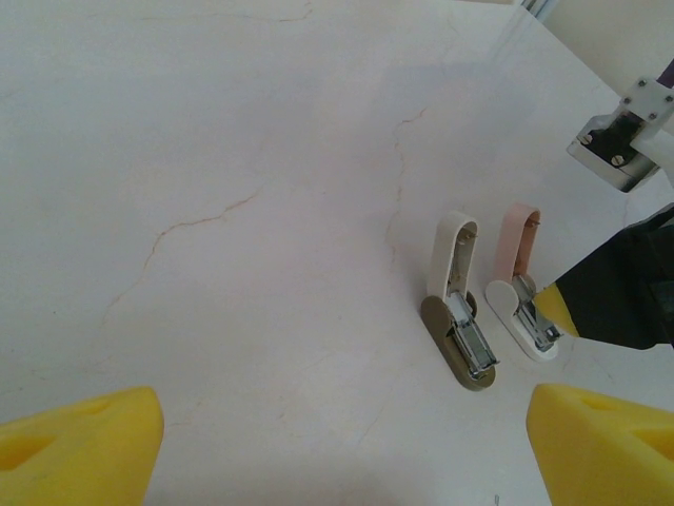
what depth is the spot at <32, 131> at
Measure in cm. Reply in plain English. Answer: The depth is 26.2 centimetres.
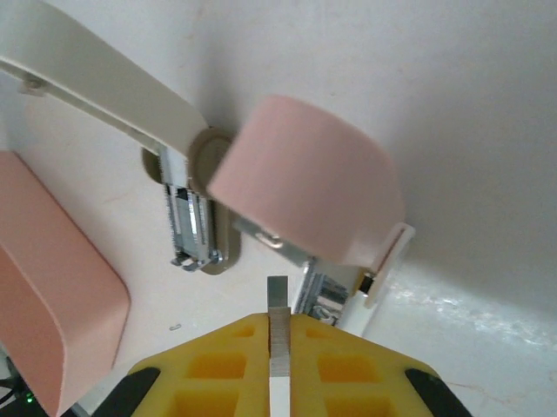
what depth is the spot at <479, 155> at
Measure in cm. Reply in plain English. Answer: The depth is 8.7 centimetres.
